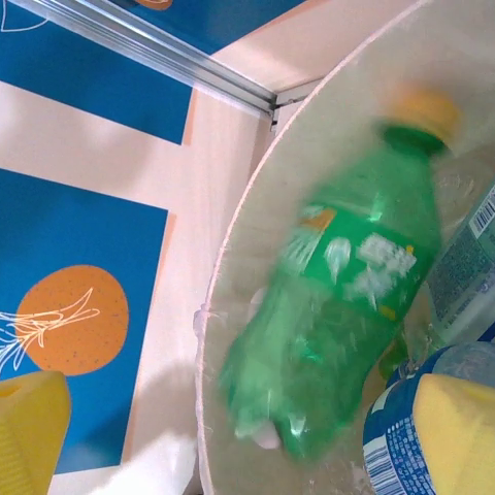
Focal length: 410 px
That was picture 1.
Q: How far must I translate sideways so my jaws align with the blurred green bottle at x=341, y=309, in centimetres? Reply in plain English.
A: To line the gripper up with the blurred green bottle at x=341, y=309, it needs to move 4.6 centimetres right.
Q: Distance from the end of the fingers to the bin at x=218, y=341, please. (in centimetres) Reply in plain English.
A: Measured from the fingertips, the bin at x=218, y=341 is 11.8 centimetres away.
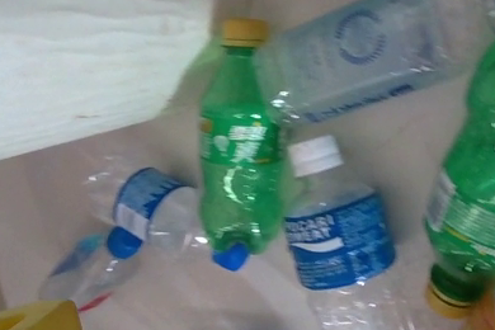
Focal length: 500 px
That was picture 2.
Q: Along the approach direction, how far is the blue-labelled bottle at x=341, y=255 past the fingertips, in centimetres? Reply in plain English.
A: The gripper's remaining advance to be level with the blue-labelled bottle at x=341, y=255 is 16.1 centimetres.
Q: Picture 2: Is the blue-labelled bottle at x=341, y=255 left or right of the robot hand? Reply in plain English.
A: In the photo, the blue-labelled bottle at x=341, y=255 is found to the right of the gripper.
